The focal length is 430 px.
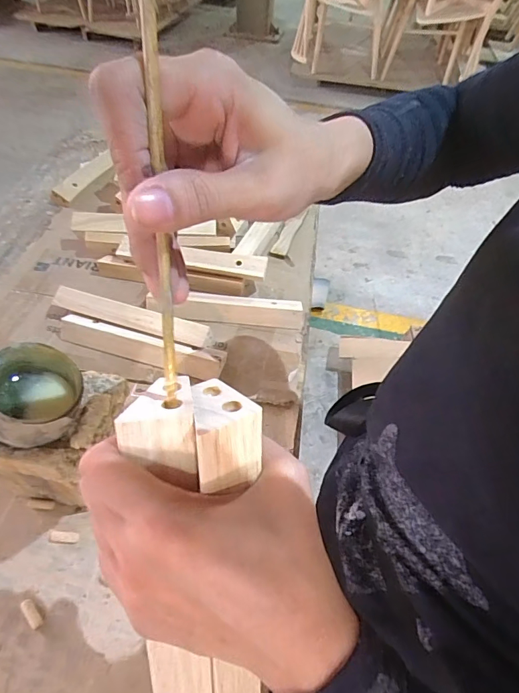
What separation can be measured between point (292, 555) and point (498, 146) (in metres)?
0.341

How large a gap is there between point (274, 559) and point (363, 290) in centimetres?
176.0

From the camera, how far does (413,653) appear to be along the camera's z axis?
1.043ft

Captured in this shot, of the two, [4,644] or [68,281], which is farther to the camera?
[68,281]

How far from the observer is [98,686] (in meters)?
0.400

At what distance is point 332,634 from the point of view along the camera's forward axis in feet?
0.590

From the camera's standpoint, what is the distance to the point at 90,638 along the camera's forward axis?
42.3 centimetres

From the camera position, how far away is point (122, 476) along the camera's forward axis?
7.08 inches

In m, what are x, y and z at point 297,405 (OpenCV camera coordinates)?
(0.052, 0.081, 0.597)

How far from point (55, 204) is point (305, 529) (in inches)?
33.94

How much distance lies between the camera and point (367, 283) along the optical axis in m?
1.868

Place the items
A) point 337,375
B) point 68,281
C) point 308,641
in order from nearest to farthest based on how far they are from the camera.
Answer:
point 308,641
point 68,281
point 337,375

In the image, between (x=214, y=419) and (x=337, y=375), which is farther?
(x=337, y=375)

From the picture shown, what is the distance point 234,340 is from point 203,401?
456 millimetres

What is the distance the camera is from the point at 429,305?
1811mm

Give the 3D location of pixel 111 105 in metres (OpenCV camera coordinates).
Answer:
(-0.052, -0.084, 0.145)

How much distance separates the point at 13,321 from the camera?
2.144ft

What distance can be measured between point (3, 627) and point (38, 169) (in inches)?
33.35

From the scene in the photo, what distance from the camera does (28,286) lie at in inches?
27.81

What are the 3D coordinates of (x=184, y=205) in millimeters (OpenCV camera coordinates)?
(-29, -53, 158)

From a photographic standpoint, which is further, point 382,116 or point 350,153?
point 382,116

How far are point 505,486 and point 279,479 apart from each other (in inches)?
3.81

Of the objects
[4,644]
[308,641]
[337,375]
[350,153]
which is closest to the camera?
[308,641]
